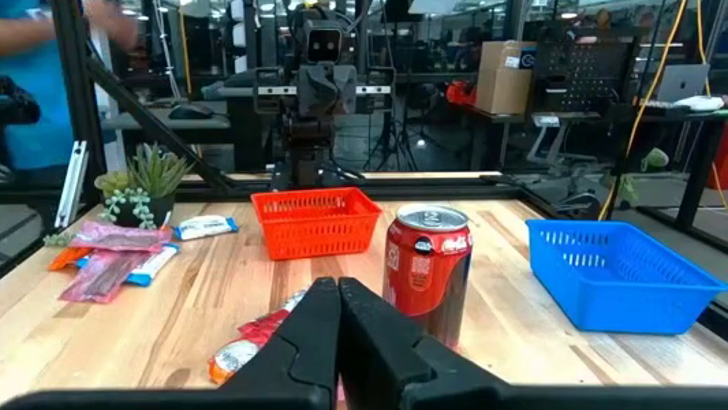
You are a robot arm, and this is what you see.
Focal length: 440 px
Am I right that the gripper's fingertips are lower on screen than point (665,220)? yes
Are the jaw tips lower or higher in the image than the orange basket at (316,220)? lower
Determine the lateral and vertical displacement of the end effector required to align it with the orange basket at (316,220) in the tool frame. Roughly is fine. right by 1 cm; down by 13 cm
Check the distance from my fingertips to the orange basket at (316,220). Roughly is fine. 42 cm
